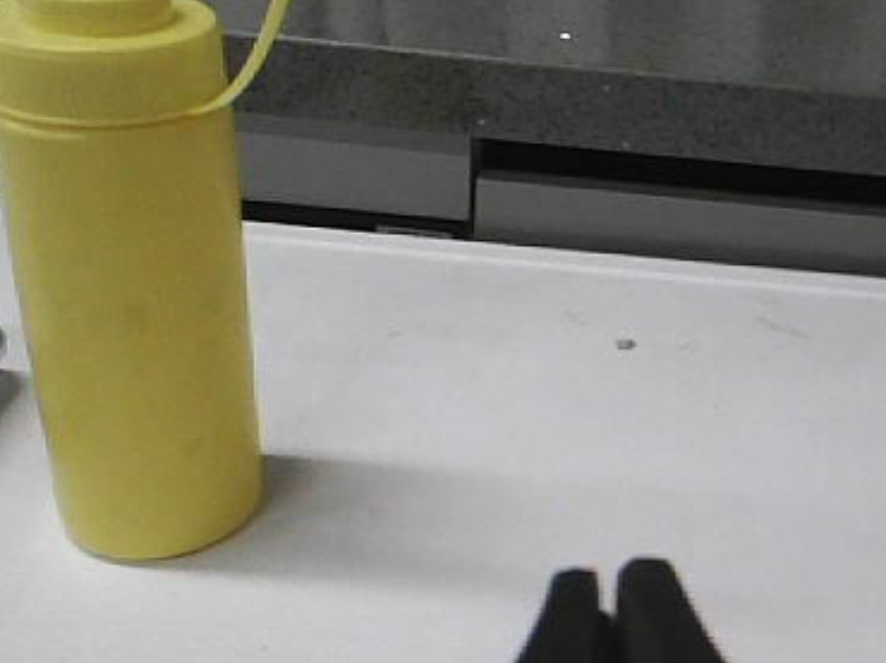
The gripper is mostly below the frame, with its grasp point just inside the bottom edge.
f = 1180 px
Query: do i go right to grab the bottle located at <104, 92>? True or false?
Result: false
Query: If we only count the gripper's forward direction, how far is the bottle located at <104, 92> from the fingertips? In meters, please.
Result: ~0.201 meters
